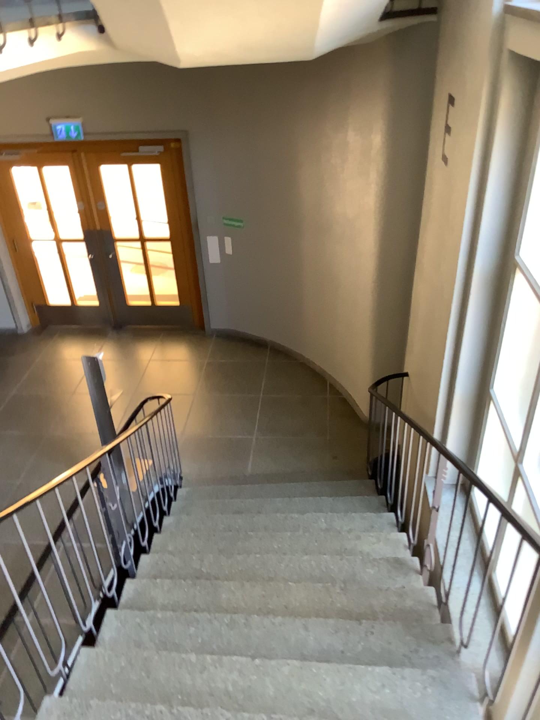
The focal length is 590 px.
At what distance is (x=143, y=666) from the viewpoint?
2.43 m

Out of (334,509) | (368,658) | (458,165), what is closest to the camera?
(368,658)

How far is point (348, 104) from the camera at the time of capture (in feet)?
15.9

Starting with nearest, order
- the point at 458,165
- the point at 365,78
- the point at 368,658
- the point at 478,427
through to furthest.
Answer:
1. the point at 368,658
2. the point at 458,165
3. the point at 478,427
4. the point at 365,78

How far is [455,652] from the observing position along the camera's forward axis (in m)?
2.47

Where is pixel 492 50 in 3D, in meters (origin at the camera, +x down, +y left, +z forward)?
(-1.38, -1.02, 2.71)

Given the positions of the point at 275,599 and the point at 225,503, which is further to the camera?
the point at 225,503

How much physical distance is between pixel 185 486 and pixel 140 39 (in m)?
3.17

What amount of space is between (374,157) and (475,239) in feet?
5.86

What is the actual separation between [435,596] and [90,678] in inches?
65.5

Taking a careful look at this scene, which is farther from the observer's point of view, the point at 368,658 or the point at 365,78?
the point at 365,78

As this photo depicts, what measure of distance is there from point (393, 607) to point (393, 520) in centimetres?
120

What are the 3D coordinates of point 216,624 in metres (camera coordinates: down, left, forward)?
(1.24, 0.24, 2.71)

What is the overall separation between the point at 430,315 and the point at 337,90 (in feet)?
7.33

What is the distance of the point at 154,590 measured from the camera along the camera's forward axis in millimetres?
3088

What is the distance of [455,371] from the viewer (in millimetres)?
3746

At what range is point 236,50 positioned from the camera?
3.42 metres

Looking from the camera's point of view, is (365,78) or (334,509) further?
(365,78)

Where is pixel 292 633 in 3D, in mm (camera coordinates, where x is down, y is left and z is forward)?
(1241, -105, 2627)

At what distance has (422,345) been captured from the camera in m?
4.06

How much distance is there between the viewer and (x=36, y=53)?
3.47m

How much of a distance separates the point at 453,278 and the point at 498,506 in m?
1.70

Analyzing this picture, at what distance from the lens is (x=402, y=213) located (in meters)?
4.70
